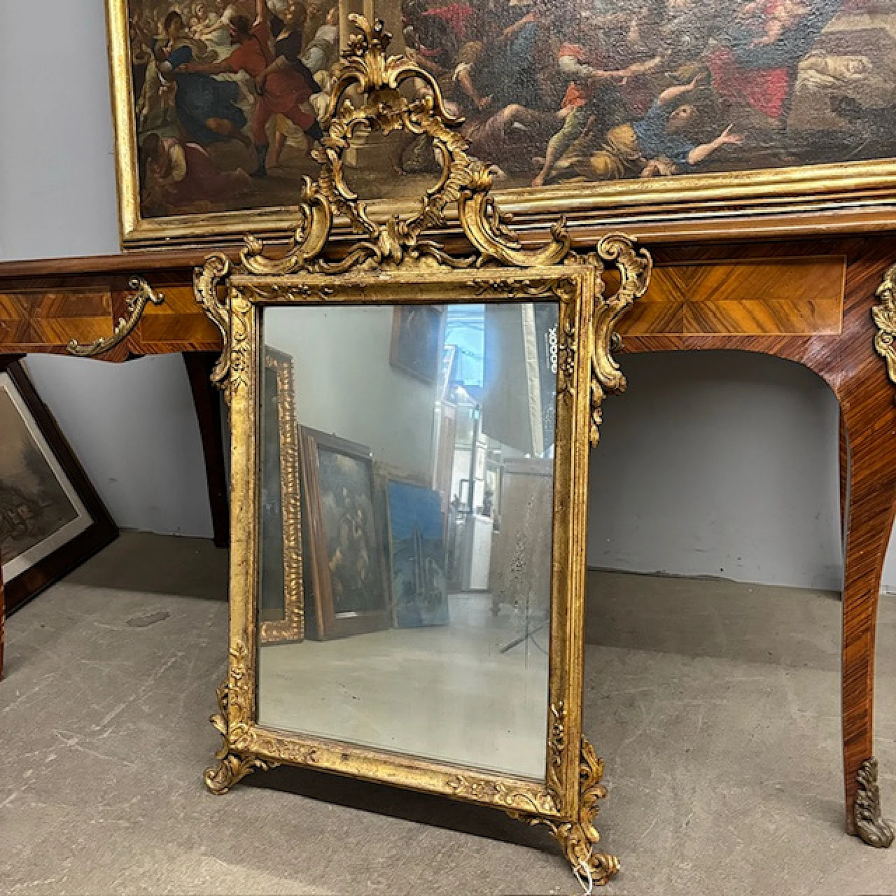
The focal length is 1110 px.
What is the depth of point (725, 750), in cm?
167.5
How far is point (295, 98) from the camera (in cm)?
216.9
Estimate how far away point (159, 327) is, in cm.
169.7
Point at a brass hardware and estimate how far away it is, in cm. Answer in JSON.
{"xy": [123, 322], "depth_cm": 170.8}
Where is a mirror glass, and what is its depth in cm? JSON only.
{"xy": [412, 527], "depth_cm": 152.7}
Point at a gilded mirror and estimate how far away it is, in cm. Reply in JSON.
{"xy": [415, 480], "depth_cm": 152.3}
